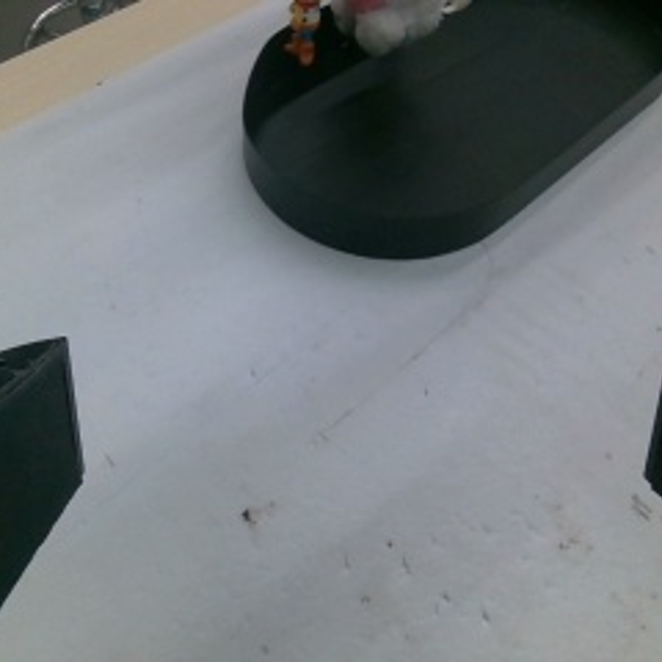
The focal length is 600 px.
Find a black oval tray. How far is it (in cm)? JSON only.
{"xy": [412, 144], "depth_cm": 31.7}
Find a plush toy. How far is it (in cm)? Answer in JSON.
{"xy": [373, 28], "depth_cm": 29.9}
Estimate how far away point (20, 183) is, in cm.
30.0
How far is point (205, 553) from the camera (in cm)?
21.2
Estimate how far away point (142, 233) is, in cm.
28.5
